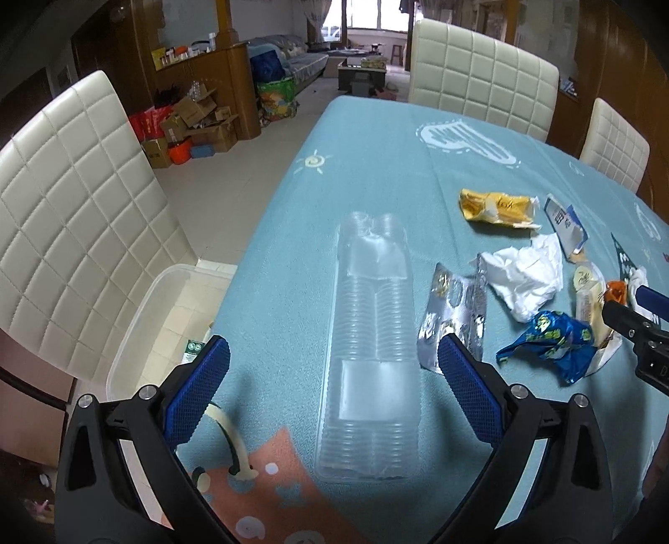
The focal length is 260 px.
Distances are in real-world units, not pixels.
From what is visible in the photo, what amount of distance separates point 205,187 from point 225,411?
1756 millimetres

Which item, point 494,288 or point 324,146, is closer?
point 494,288

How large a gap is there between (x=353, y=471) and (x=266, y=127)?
8.334 feet

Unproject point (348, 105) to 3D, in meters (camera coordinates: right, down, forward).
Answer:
(0.027, -0.282, 0.382)

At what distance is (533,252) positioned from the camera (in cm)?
15.2

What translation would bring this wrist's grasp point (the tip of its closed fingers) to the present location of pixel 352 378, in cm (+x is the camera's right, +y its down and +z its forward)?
(1.0, 2.5, 0.1)

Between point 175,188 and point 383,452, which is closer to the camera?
point 383,452

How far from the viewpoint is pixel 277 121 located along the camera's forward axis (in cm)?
217.7

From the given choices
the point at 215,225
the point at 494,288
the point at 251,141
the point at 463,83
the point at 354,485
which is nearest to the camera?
the point at 354,485

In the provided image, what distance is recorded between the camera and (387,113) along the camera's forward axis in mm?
359

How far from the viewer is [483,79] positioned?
0.400m

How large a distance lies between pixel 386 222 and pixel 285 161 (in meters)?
1.683

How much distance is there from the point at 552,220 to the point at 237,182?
168.2 cm

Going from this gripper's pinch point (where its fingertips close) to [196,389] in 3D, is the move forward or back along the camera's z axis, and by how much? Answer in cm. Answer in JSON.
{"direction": "back", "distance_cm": 5.5}

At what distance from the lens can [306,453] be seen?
106 millimetres

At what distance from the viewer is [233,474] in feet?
0.316

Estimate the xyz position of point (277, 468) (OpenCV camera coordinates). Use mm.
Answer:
(-29, 103, 101)

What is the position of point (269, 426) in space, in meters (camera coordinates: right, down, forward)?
(-0.034, 0.083, 0.115)

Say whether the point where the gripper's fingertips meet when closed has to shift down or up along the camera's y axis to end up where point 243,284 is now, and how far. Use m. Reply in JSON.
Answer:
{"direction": "up", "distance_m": 0.024}

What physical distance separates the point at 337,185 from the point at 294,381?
0.174 m

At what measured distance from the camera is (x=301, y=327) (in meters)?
0.151

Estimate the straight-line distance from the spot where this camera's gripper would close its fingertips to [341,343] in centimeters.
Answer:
1.7

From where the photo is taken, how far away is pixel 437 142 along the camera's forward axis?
0.296 meters

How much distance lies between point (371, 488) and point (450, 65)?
688 millimetres

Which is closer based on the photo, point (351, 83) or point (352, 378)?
point (352, 378)

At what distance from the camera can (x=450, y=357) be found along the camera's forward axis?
3.87 inches

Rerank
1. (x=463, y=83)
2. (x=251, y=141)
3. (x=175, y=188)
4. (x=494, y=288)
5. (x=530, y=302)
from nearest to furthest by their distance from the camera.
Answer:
1. (x=530, y=302)
2. (x=494, y=288)
3. (x=463, y=83)
4. (x=175, y=188)
5. (x=251, y=141)
